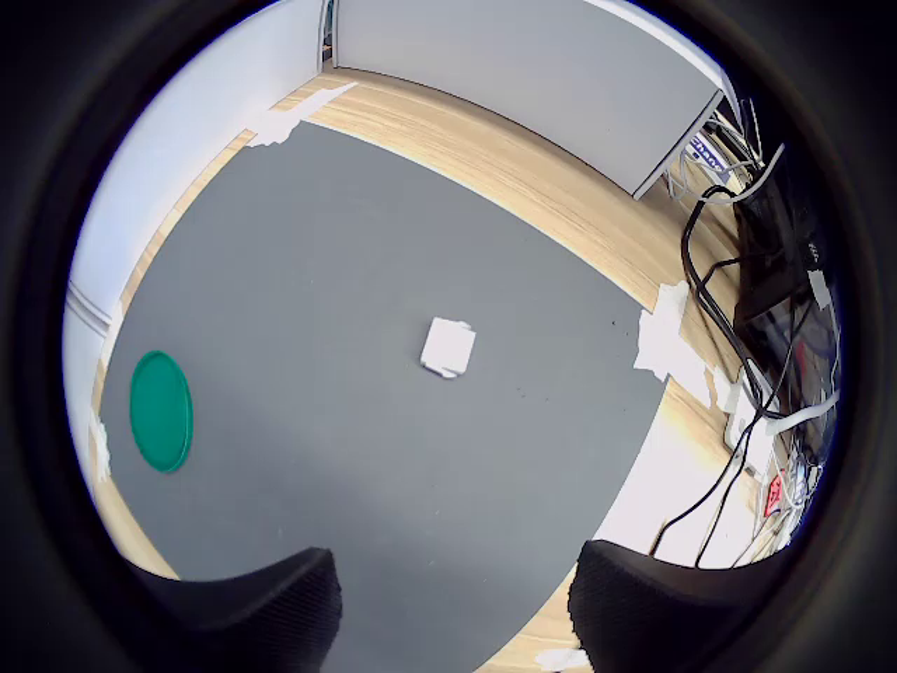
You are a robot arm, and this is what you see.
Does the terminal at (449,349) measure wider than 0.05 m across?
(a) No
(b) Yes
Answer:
a
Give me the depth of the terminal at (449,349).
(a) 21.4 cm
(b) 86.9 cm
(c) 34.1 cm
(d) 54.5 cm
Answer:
a
